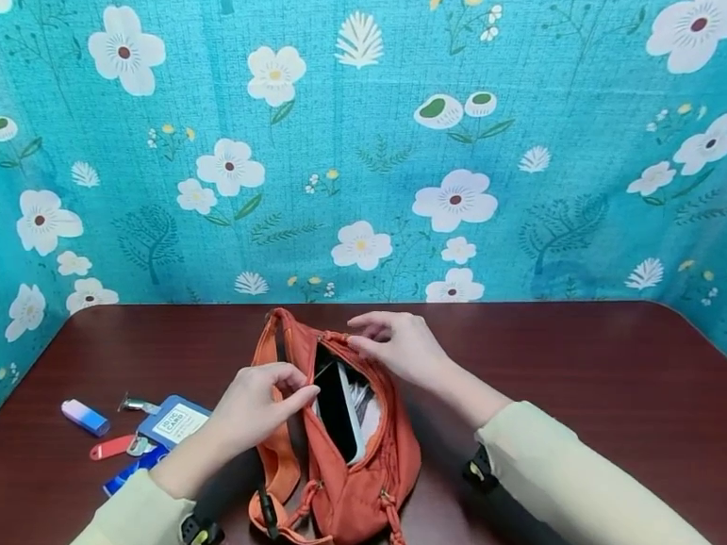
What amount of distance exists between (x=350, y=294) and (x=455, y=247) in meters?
0.191

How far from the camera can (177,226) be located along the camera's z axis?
0.641 m

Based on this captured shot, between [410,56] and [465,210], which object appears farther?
[465,210]

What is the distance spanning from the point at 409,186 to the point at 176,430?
0.481 m

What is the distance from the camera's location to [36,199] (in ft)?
1.918

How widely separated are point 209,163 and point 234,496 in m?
0.445

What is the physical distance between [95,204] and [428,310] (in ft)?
1.865

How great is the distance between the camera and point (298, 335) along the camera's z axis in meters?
0.552

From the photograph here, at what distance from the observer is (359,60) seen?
20.80 inches

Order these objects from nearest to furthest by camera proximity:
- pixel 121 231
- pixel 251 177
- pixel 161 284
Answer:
pixel 251 177, pixel 121 231, pixel 161 284

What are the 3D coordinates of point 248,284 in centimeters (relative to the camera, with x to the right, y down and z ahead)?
(-19.1, 2.2, 72.6)

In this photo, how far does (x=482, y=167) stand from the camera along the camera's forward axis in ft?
2.086

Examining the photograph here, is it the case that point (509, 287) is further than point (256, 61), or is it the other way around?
point (509, 287)

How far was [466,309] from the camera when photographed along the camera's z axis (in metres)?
0.785

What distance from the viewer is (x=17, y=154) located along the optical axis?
1.780 ft

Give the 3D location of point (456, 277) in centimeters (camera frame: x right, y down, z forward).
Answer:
(15.2, 0.9, 76.8)

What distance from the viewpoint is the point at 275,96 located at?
52.1 cm

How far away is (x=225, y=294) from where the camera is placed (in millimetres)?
746

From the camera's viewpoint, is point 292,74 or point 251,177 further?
point 251,177

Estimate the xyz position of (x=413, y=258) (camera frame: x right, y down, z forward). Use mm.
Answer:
(79, -26, 740)

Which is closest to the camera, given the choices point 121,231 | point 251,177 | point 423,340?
point 423,340

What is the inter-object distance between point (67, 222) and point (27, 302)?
5.91 inches

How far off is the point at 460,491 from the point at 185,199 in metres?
0.521
